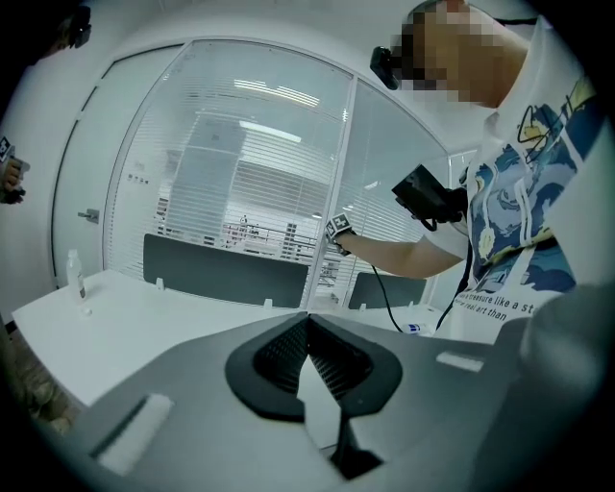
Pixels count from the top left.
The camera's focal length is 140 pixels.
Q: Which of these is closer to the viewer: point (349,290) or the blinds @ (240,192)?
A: That would be the blinds @ (240,192).
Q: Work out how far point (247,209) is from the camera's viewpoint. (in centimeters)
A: 61.1 centimeters or so.
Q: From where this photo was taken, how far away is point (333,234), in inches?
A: I'd estimate 21.7 inches.
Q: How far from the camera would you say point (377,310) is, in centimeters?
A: Looks like 83.1 centimeters.
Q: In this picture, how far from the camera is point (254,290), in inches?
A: It's 24.5 inches away.
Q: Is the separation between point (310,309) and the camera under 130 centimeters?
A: Yes.
